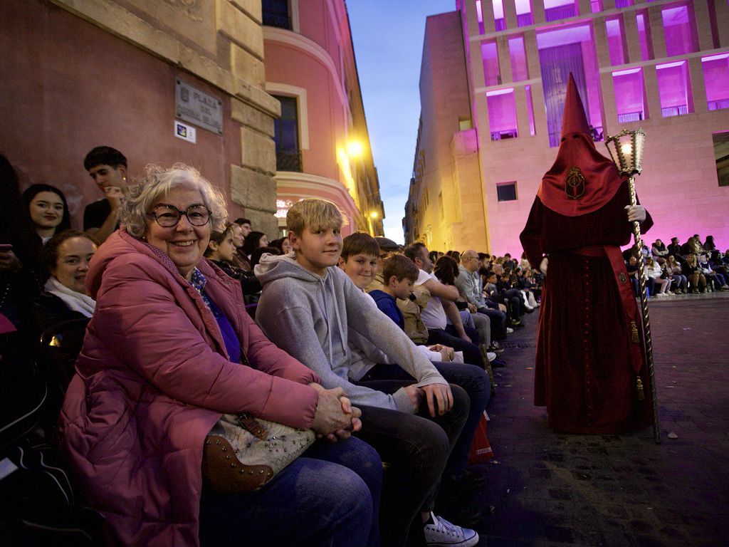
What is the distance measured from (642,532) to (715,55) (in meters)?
28.0

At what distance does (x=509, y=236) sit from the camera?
2103 cm

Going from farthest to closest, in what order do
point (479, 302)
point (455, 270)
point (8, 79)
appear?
point (479, 302) → point (455, 270) → point (8, 79)

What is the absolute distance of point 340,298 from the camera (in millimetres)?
2250

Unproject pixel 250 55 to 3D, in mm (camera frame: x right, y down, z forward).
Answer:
(-1591, -3039, 5551)

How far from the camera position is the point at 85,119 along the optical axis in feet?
11.4

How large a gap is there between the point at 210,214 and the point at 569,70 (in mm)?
26482

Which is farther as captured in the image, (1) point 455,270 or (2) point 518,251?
(2) point 518,251

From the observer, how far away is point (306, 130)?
12.8 metres

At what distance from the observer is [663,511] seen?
6.81ft

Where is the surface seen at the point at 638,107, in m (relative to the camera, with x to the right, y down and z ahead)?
(14.81, -8.97, 21.50)

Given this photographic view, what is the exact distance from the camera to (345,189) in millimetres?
15164

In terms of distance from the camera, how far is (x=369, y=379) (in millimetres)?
2383

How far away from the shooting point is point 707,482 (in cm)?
232

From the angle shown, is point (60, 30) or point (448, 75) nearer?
point (60, 30)

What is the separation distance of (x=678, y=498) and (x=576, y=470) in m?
0.53

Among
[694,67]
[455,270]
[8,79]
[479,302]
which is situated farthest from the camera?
[694,67]

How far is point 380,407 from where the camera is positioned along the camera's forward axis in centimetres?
175

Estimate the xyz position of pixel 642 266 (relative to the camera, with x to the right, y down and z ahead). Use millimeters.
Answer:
(2271, -61, 3256)

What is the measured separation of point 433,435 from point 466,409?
48 centimetres

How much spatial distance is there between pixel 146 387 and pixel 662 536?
93.2 inches

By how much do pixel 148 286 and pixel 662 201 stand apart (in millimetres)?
24724

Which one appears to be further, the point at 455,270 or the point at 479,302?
the point at 479,302
